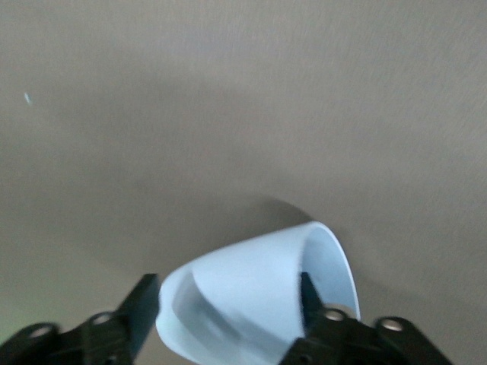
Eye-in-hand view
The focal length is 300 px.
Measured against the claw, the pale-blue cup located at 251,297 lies right.
